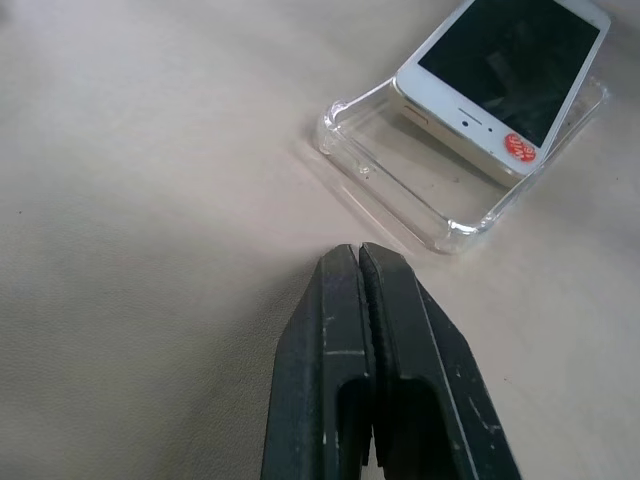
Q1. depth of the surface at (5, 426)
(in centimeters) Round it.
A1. About 8 centimeters

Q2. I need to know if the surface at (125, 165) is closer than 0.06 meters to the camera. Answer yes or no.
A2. No

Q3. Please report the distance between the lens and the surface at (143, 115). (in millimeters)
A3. About 121 millimeters

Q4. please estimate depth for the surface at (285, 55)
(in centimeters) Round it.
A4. About 13 centimeters

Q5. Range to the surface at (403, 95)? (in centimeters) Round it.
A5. About 12 centimeters

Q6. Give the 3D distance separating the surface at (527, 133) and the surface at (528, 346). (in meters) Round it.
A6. About 0.07 meters

